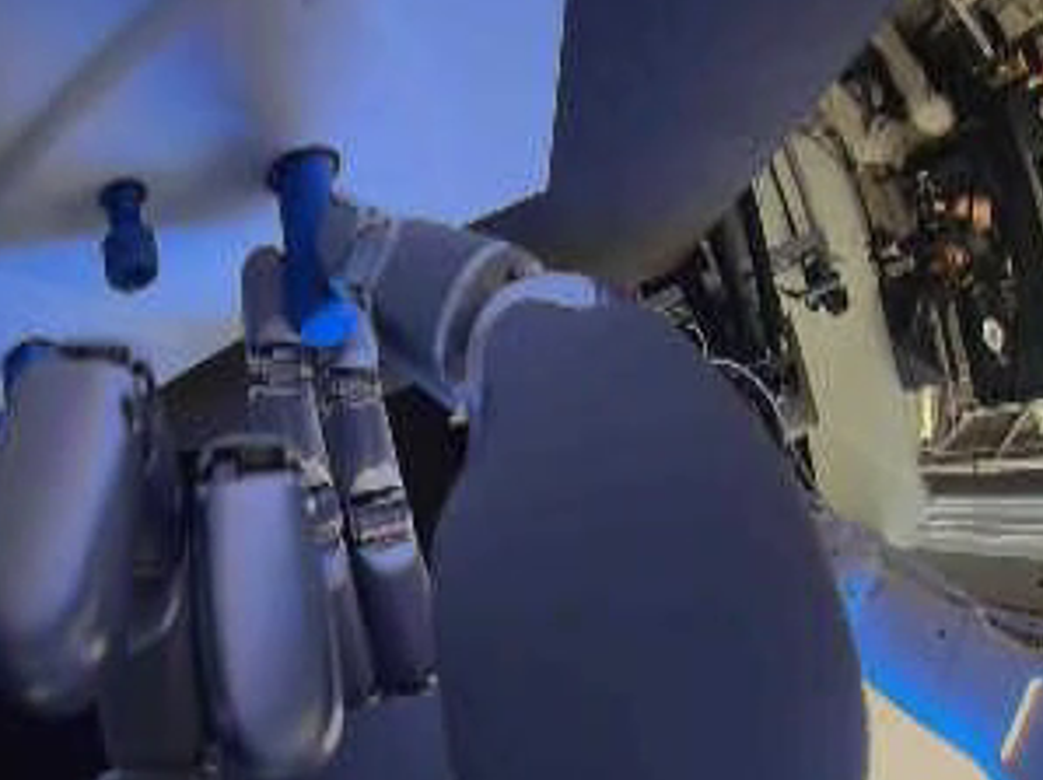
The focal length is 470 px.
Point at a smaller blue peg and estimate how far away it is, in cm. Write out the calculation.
Location: (131, 229)
Opposite edges: (126, 179), (133, 291)
Span in the image = sqrt((133 - 126)^2 + (291 - 179)^2) = 112 px
True span ≈ 2.4 cm
Distance = focal length * true span / span in the image = 470 * 2.4 / 112 = 10.1 cm
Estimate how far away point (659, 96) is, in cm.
17.4
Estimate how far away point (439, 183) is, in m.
0.177
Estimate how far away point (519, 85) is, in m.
0.139
